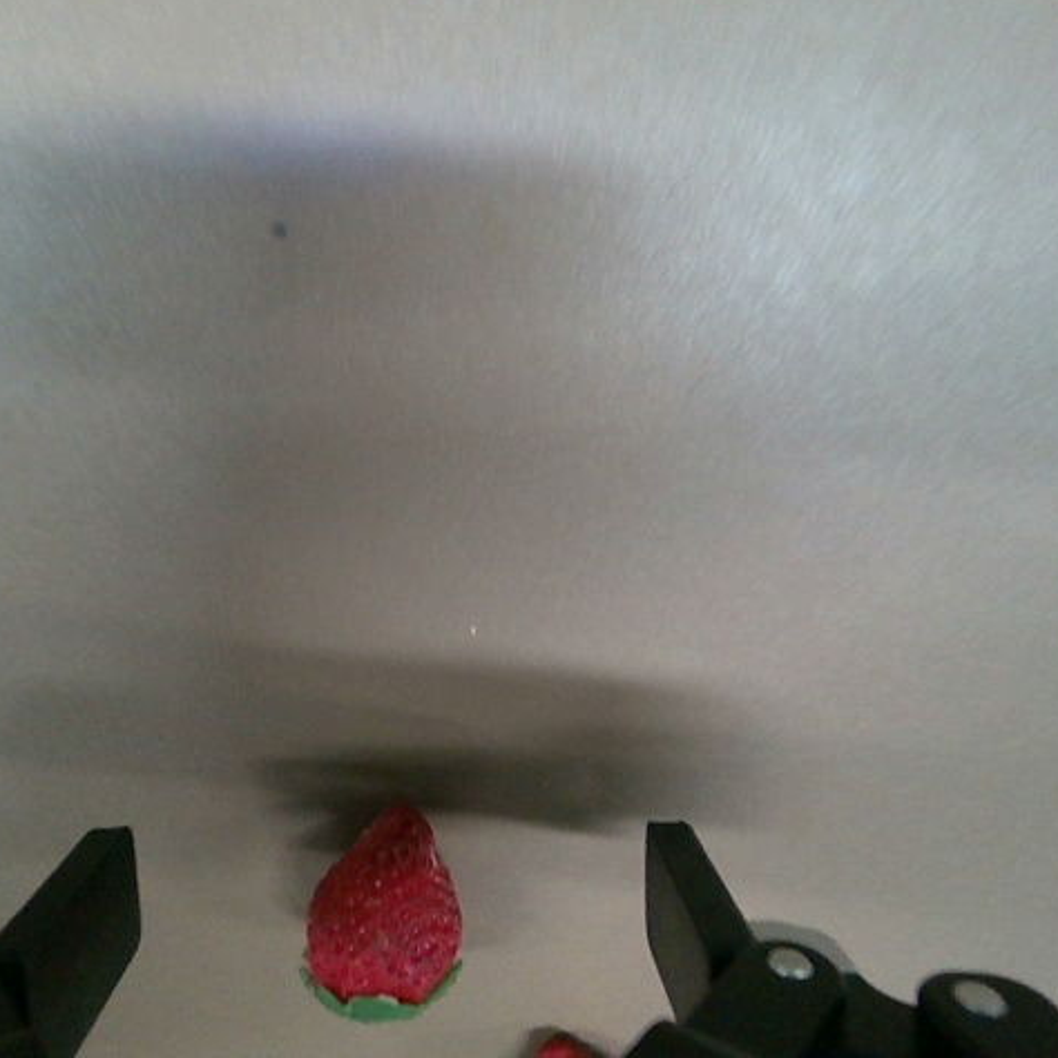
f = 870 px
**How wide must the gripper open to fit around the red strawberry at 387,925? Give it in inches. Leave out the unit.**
1.1

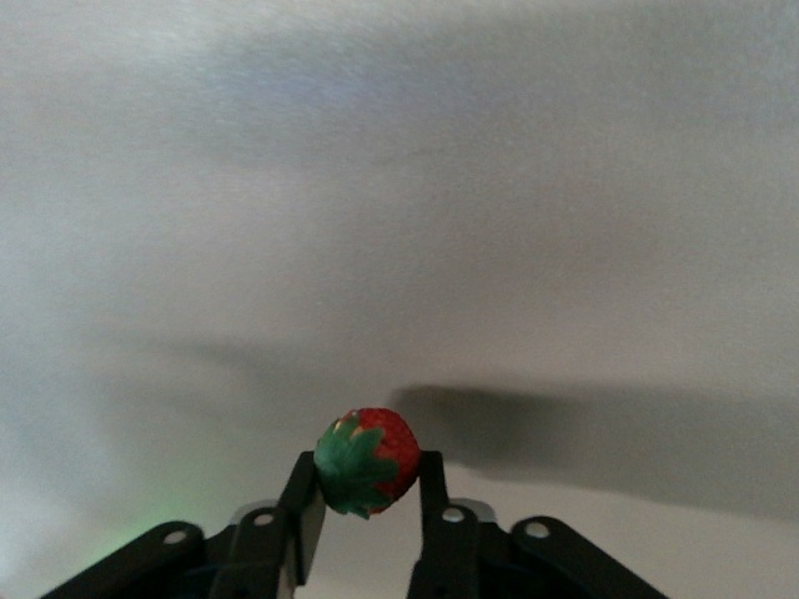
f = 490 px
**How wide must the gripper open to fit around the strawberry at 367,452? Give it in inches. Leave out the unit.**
1.2

